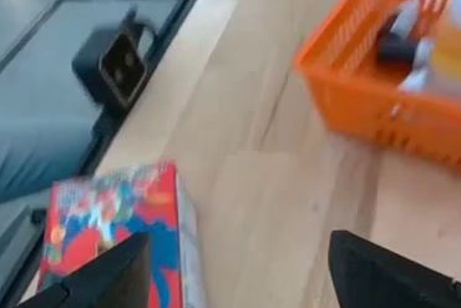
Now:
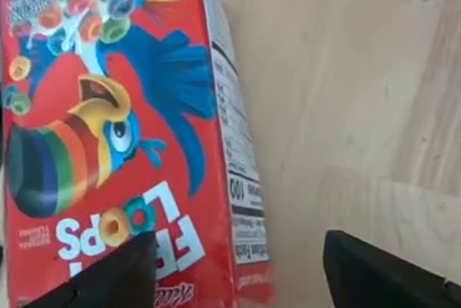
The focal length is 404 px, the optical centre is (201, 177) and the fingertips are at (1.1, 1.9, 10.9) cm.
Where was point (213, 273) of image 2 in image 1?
out of view
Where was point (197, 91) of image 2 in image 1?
[169, 254]
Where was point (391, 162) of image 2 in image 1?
out of view
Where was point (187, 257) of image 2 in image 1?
out of view
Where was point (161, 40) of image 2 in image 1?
[150, 224]
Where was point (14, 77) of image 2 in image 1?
[52, 240]
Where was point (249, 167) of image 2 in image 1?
[201, 307]
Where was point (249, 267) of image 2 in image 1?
out of view
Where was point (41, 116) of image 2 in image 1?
[68, 266]
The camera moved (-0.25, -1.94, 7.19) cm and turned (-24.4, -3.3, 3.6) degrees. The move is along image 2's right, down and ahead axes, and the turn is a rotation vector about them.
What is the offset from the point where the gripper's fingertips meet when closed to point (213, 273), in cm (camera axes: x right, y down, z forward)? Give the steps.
Same point in image 1: out of view, so can't triangulate
Depth by eye: about 10.5 cm
Right of the camera = (x - centre x) * depth / focal length = (213 - 201) * 10.5 / 404 = 0.3 cm
Down from the camera = (y - centre y) * depth / focal length = (273 - 177) * 10.5 / 404 = 2.5 cm
Offset = (right, down, depth) - fingertips = (0.3, 2.5, 10.5) - (1.1, 1.9, 10.9) = (-0.8, 0.6, -0.4) cm
Between the fingers? yes
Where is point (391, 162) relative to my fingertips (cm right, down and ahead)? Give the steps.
Same point in image 1: out of view, so can't triangulate
Depth by eye: about 13.3 cm
Right of the camera = (x - centre x) * depth / focal length = (391 - 201) * 13.3 / 404 = 6.3 cm
Down from the camera = (y - centre y) * depth / focal length = (162 - 177) * 13.3 / 404 = -0.5 cm
Offset = (right, down, depth) - fingertips = (6.3, -0.5, 13.3) - (1.1, 1.9, 10.9) = (5.2, -2.4, 2.4) cm
Between the fingers? no
